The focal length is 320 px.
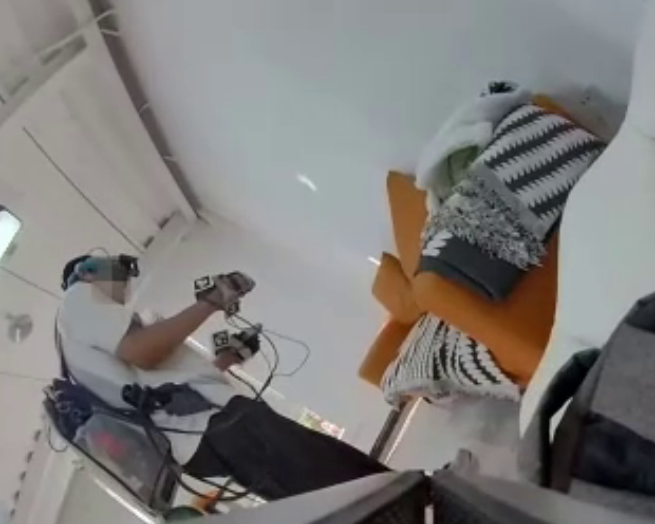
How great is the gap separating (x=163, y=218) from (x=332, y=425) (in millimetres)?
2449

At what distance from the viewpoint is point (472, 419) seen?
1287mm

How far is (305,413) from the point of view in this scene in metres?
2.618

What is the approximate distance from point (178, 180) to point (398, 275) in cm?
228.3

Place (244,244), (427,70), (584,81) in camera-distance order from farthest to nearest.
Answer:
(244,244) > (427,70) > (584,81)

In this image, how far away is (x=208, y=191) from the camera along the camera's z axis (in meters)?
2.721

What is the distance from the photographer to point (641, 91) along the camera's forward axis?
0.219 metres

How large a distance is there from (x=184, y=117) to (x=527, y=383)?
7.273 feet

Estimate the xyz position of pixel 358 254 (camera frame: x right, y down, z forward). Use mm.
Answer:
(189, -48, 2070)

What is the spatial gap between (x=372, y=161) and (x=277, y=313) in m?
1.805

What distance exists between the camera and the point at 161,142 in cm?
248.6

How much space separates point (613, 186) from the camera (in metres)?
0.252

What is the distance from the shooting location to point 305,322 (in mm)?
2726

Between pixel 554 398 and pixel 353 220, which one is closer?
pixel 554 398

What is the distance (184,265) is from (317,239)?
1540 millimetres

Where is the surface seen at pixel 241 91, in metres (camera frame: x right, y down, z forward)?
(-0.411, -0.760, 1.470)

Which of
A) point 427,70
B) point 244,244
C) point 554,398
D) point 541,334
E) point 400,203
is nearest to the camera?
point 554,398

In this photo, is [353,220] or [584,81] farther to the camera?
[353,220]

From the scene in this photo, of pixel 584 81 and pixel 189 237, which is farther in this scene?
pixel 189 237

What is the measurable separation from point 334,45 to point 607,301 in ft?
3.554

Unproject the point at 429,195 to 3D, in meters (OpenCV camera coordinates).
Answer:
(0.254, -0.177, 0.801)

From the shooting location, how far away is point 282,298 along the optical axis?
2.818 m

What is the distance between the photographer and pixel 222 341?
1237mm
